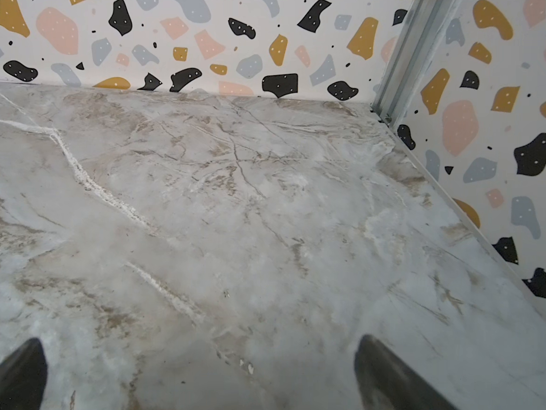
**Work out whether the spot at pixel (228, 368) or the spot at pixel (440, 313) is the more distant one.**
the spot at pixel (440, 313)

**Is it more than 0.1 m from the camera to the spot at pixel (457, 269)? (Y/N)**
Y

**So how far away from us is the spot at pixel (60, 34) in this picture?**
approximately 0.374 m

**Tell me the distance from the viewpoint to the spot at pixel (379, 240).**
approximately 0.297 m

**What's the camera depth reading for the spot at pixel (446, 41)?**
approximately 0.454 m

